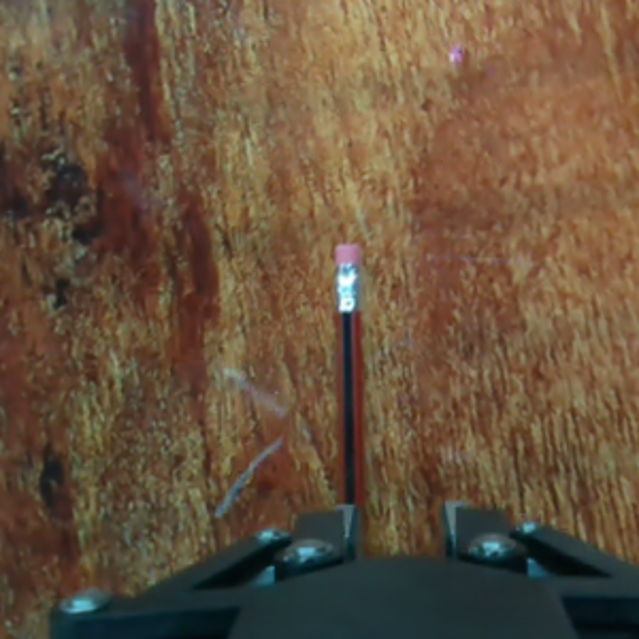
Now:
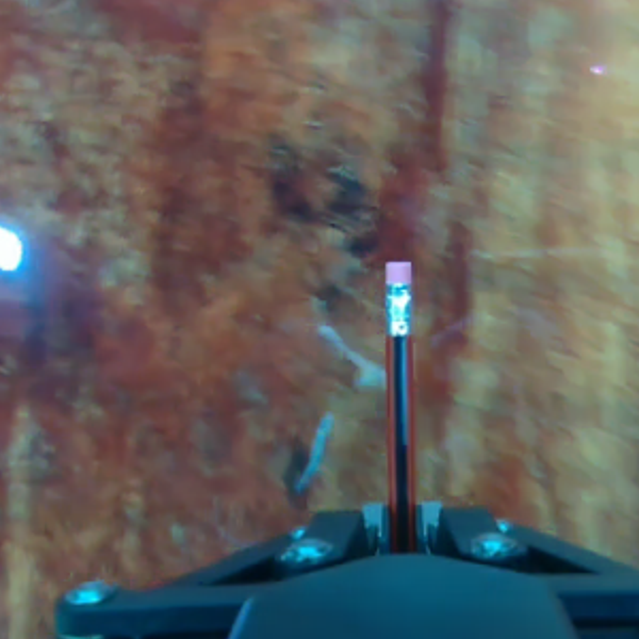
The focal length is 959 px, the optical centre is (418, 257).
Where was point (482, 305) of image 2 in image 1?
[224, 272]
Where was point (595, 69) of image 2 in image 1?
[304, 10]
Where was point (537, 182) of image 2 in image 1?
[261, 135]
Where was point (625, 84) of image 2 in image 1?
[336, 21]
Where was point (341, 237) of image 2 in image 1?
[62, 226]
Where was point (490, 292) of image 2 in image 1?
[231, 258]
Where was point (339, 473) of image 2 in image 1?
[99, 475]
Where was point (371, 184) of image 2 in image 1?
[87, 165]
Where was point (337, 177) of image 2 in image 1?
[52, 164]
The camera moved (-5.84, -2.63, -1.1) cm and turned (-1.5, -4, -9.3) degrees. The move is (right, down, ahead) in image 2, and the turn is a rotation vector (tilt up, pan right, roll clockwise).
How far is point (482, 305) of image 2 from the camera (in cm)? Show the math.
Same point in image 1: (224, 272)
Lens distortion: small
Without the rotation = (224, 272) rotated by (1.5, 4, 9.3) degrees = (295, 221)
Parallax in x = 295 − 482 = -187 px
Pixels from centre = 295 − 418 = -123 px
Depth = (focal length × move right − pixels from centre × move ahead) ÷ parallax = (959 × (-5.84) − (-123) × (-1.1)) ÷ (-187) = (-5600.56 − 135.3) ÷ (-187) = -5735.86 ÷ (-187) = 30.7 cm
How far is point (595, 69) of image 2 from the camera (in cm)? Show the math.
Same point in image 1: (304, 10)
Lens distortion: small
Without the rotation = (304, 10) rotated by (1.5, 4, 9.3) degrees = (414, -26)
Parallax in x = 414 − 595 = -181 px
Pixels from centre = 414 − 418 = -4 px
Depth = (focal length × move right − pixels from centre × move ahead) ÷ parallax = (959 × (-5.84) − (-4) × (-1.1)) ÷ (-181) = (-5600.56 − 4.4) ÷ (-181) = -5604.96 ÷ (-181) = 31.0 cm
